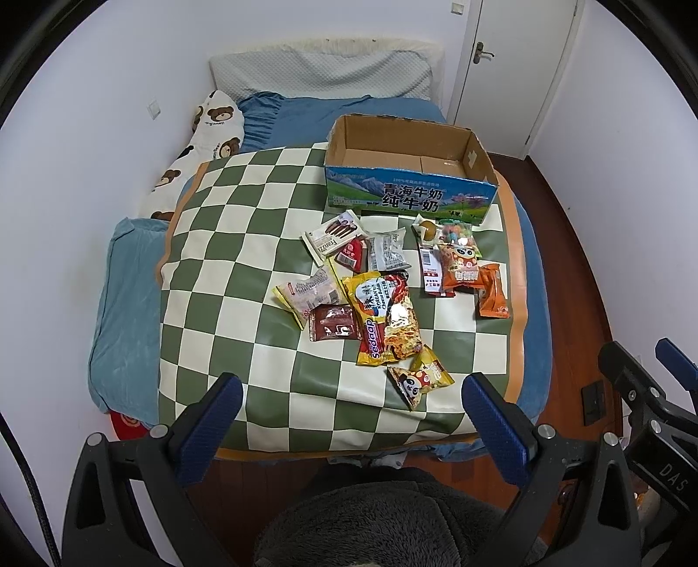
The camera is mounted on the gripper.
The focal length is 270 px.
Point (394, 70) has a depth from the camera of 1.207 m.
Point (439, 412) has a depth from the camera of 0.392 m.
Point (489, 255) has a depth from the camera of 0.461 m.
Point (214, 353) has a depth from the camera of 0.423 m.
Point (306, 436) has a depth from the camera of 0.407 m.
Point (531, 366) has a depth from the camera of 0.591 m.
